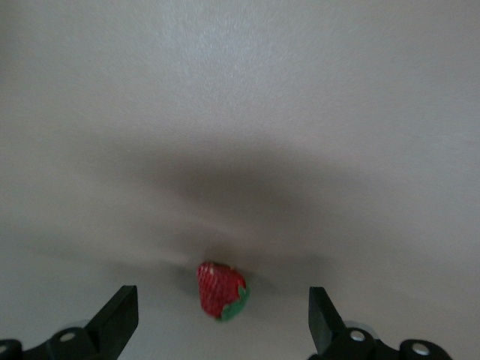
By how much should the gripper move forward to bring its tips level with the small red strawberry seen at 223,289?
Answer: 1.4 cm forward.
